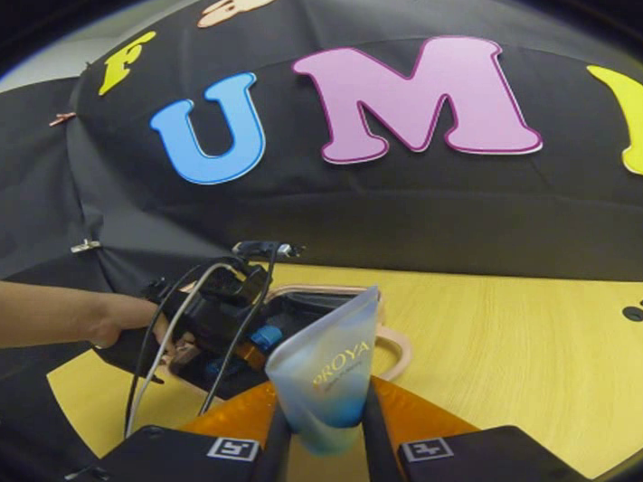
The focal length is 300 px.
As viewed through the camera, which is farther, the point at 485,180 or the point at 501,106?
the point at 485,180

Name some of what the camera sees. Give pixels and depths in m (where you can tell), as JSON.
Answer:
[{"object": "suitcase", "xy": [394, 357]}, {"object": "yellow wooden table", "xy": [523, 382], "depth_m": 0.248}, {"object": "bare forearm", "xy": [7, 310]}, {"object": "pale blue-white tube", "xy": [326, 373], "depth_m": 0.090}, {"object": "blue bottle", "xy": [267, 336]}]

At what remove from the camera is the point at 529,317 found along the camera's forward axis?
0.36 meters

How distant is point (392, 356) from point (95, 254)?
1086mm

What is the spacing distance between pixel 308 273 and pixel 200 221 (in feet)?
1.12

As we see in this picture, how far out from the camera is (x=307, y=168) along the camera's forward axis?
546mm

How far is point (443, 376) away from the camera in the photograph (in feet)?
1.00

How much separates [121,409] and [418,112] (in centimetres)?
75.7

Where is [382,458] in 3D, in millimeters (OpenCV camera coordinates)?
(19, 74, 60)

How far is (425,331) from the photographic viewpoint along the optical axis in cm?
40.9

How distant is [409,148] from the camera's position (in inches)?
17.36

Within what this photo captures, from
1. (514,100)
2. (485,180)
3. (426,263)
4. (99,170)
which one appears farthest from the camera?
(99,170)

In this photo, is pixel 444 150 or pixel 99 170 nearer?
pixel 444 150

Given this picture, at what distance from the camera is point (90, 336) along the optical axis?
0.21 meters

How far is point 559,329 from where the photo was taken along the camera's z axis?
31.2cm

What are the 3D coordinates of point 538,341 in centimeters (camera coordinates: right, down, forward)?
(32.8, 15.9, 30.7)

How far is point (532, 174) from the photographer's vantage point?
0.36 meters

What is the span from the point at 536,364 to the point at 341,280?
0.45m
